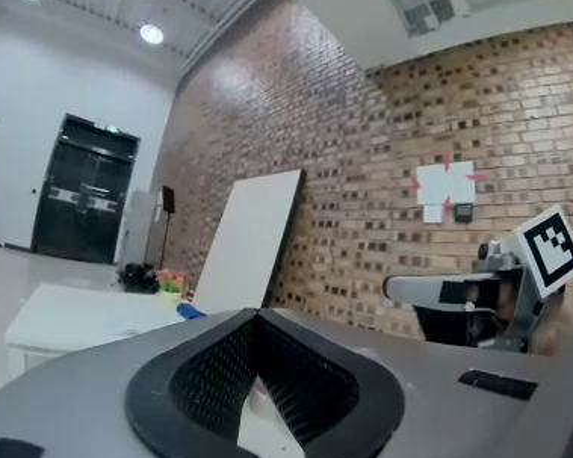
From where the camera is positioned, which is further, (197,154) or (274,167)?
(197,154)

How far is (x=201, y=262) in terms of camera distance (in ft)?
8.795

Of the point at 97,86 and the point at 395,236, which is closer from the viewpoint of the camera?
the point at 395,236

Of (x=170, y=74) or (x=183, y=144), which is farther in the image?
(x=170, y=74)

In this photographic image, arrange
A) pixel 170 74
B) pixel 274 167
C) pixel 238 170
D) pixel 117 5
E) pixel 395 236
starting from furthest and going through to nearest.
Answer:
1. pixel 170 74
2. pixel 117 5
3. pixel 238 170
4. pixel 274 167
5. pixel 395 236

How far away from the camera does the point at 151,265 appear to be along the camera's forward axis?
157.59 inches

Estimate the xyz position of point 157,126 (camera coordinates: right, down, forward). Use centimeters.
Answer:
(-343.1, -273.5, 515.1)

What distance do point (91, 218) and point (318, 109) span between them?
5492mm

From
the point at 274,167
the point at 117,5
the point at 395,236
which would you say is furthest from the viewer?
the point at 117,5

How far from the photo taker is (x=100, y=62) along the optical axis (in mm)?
3672

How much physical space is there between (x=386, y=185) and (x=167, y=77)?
266.80 inches

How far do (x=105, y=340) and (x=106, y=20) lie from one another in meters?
7.497

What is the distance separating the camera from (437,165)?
1145mm

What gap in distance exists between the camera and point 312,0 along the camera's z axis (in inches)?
36.79

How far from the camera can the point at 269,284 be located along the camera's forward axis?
5.089 ft

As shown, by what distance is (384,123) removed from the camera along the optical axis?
1374mm

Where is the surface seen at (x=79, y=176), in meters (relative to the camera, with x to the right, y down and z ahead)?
(-4.775, -1.107, 3.943)

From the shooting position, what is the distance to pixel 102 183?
4.358 m

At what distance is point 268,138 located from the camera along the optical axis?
7.129 ft

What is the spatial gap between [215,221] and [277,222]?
1196 mm

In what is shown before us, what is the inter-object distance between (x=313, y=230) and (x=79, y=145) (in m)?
5.732

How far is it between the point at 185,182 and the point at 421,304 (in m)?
3.824

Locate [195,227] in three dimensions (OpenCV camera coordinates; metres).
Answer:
(-1.217, -0.002, 2.940)
